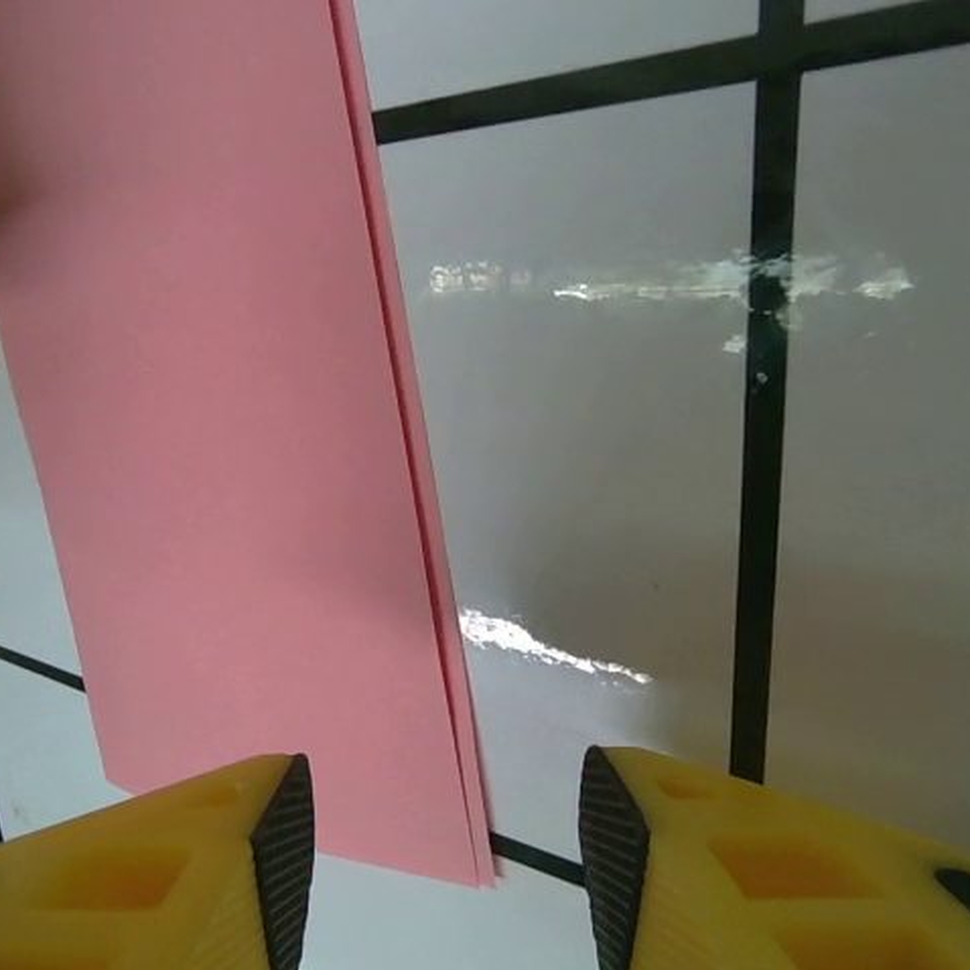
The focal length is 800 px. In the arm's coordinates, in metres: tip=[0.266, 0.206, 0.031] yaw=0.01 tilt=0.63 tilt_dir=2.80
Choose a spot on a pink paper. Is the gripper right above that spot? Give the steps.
Pink paper: at (167, 157)
Spot straight below the gripper: (530, 714)
Gap right in the picture ≈ -0.059 m
Gap up in the picture ≈ 0.077 m
Picture right, in the arm's axes = (cos(yaw), sin(yaw)) = (cos(0.01), sin(0.01)) = (1.000, 0.010)
Picture up, in the arm's axes = (-sin(yaw), cos(yaw)) = (-0.010, 1.000)
Move = gap right · picture right + gap up · picture up = -0.059 · (1.000, 0.010) + 0.077 · (-0.010, 1.000) = (-0.060, 0.076) m
New position = tip + move = (0.266, 0.206) + (-0.060, 0.076) = (0.206, 0.282) m
Distance to move = √((-0.060)² + 0.076²) = 0.097 m
Lined up (within 0.02 m)? 0.097 ≥ 0.02, so no
